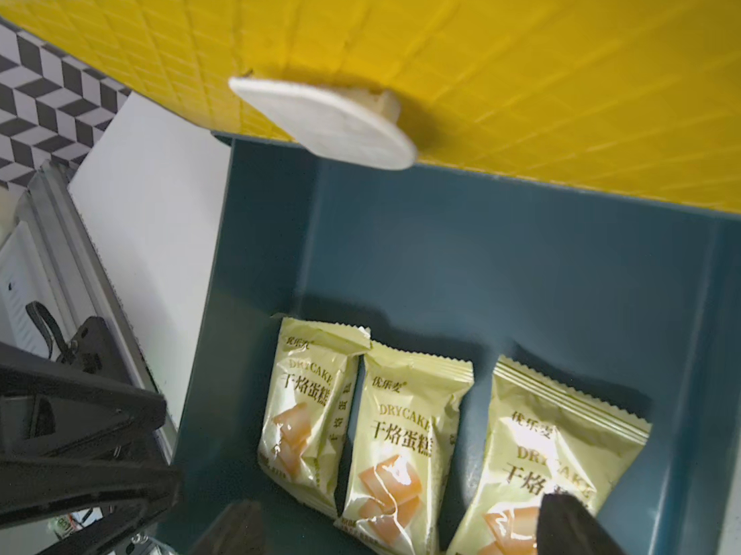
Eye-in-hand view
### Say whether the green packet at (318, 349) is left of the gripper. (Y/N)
Y

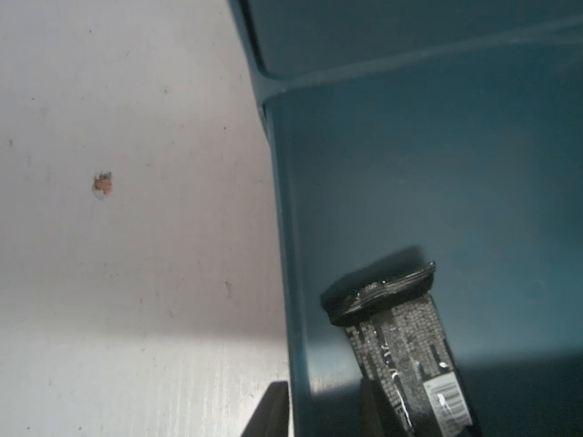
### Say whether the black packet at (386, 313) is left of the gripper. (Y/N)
N

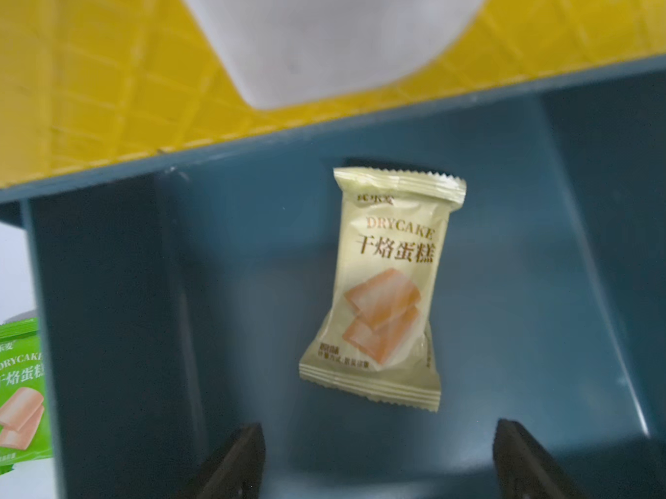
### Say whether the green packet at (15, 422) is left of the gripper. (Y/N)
Y

